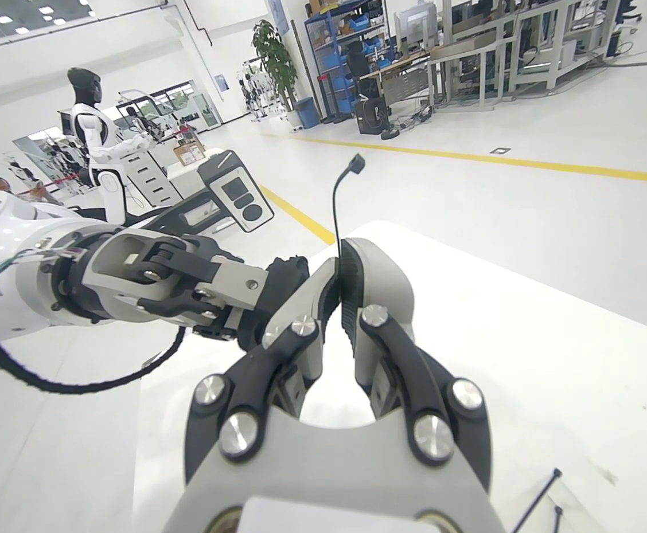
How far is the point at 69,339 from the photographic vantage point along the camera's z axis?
2.153m

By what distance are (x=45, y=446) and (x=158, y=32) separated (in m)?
7.120

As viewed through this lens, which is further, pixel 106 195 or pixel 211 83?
pixel 211 83

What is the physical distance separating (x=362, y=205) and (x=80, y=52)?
21.256 feet

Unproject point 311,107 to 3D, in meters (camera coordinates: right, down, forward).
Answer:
(-0.219, -3.171, 4.923)

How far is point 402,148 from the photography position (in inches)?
113.96

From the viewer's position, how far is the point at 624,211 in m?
1.212

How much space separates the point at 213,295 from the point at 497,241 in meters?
1.618

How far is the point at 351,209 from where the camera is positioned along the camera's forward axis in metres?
2.199

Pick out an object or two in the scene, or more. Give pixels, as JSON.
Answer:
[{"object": "black zip tie", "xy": [357, 164]}]

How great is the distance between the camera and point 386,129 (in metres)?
3.453

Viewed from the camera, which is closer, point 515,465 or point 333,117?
point 515,465

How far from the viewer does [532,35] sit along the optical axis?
8.602 ft

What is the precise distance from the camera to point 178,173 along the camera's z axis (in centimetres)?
243.7

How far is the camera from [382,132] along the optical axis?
3.443m

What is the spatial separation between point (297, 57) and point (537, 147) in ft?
14.188

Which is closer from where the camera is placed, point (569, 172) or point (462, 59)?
point (569, 172)

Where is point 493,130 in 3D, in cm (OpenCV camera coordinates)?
(173.1, -138.6, 242.0)
